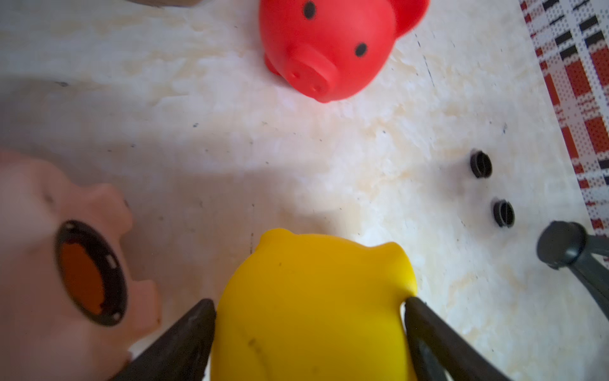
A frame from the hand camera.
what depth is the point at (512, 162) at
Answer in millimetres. Roughly 328 millimetres.
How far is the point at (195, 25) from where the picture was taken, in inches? 6.9 inches.
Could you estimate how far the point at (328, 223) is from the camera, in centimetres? The point at (328, 223) sits about 19.1 centimetres away.
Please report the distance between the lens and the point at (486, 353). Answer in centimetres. The camera is 23.6 centimetres from the point at (486, 353).
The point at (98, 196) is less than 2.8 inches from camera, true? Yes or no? no
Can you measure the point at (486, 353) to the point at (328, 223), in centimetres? About 23.2 centimetres apart.
